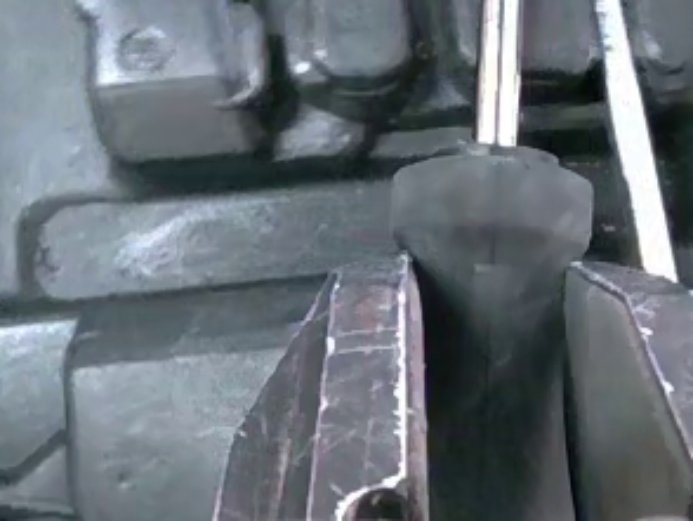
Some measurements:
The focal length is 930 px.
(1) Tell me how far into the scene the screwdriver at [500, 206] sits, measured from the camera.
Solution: 3.6 in.
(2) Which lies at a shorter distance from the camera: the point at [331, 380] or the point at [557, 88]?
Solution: The point at [331, 380].
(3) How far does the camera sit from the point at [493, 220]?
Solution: 3.6 in.
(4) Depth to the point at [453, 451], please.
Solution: 3.7 in.
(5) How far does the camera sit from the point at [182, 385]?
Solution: 4.5 in.
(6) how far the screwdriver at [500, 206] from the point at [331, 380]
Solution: 1.2 in.
